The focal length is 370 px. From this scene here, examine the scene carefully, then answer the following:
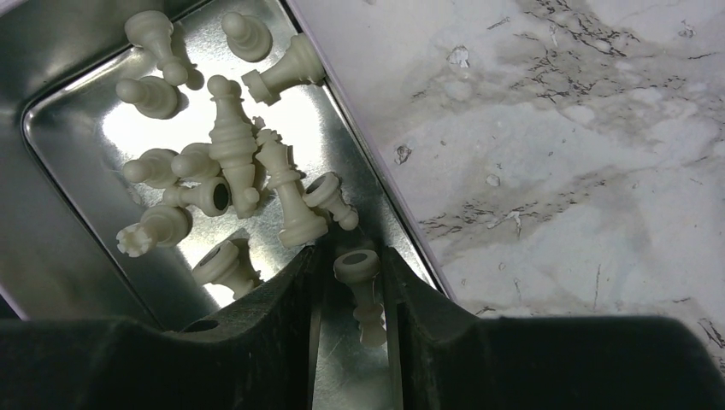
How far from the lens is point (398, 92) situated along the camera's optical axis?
0.152 metres

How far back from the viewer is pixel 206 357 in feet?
0.148

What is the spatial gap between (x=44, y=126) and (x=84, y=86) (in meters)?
0.022

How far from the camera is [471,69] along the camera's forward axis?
15.3 centimetres

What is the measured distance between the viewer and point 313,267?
0.120 metres

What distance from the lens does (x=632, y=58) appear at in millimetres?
156

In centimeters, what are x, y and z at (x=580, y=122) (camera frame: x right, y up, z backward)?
(9.3, 3.7, -15.9)

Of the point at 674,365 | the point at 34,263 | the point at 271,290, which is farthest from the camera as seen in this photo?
the point at 34,263

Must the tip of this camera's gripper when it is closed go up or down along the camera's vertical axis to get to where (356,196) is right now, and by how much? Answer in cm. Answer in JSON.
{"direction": "up", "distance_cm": 2.4}

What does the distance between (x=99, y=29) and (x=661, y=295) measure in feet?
0.846

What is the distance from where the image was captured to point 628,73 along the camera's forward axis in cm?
15.7

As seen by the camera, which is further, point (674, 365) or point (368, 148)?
point (368, 148)

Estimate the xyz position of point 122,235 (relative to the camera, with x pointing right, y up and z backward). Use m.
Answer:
(-0.082, -0.010, -0.125)

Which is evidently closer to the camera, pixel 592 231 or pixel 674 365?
pixel 674 365

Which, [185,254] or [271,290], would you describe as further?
[185,254]

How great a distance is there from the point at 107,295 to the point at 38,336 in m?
0.134

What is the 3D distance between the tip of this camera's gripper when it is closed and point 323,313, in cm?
3.4

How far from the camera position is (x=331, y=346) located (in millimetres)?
167

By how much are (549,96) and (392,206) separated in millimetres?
81

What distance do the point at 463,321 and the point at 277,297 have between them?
1.75 inches

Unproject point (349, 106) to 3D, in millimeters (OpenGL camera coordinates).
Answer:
(-6, 41, -151)

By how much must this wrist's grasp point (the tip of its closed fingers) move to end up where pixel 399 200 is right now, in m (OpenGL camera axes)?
(0.020, 0.022, -0.010)

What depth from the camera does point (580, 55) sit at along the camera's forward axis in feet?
0.507

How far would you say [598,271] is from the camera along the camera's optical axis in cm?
17.2

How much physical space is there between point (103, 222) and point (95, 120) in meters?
0.041

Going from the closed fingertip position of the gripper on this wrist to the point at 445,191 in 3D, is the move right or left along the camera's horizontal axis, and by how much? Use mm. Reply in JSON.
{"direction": "right", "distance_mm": 40}

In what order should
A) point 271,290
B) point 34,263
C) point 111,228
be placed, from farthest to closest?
point 111,228 → point 34,263 → point 271,290
